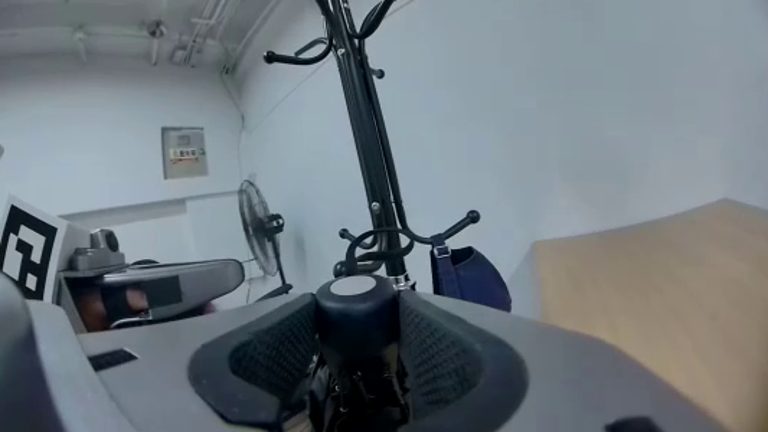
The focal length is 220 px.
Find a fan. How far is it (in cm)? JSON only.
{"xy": [262, 226], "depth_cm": 158.7}
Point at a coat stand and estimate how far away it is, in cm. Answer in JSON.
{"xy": [366, 131], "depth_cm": 32.4}
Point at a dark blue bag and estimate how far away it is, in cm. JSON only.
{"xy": [470, 280], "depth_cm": 28.1}
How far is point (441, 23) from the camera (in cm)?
99.5
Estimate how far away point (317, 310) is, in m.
0.102
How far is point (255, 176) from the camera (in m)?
2.284
